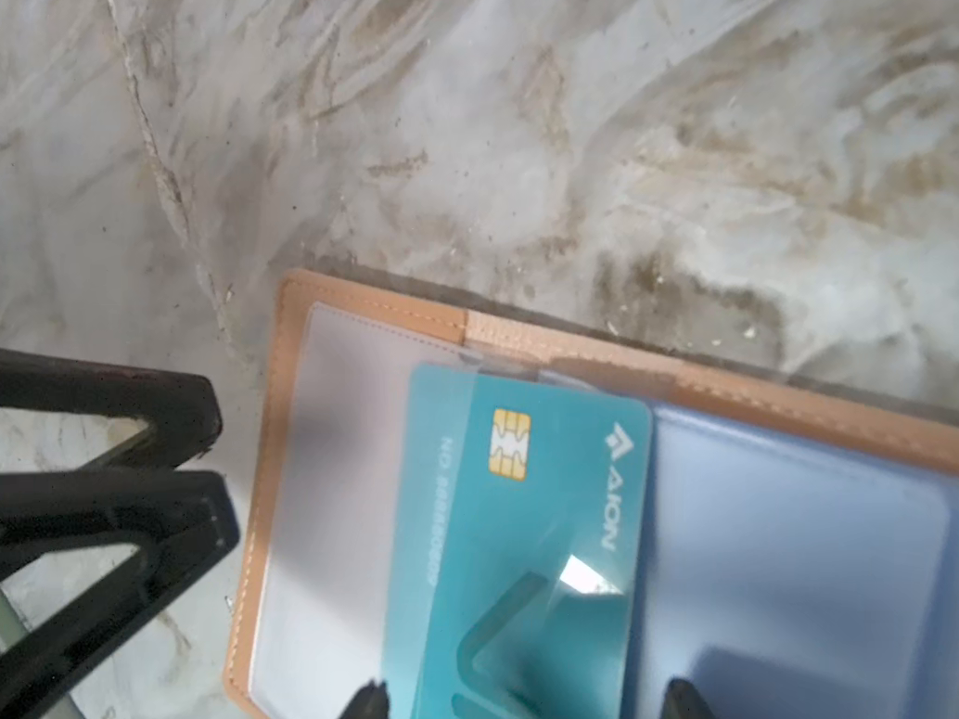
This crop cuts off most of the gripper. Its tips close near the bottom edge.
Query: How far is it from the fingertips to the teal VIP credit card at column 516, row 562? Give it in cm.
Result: 2.3
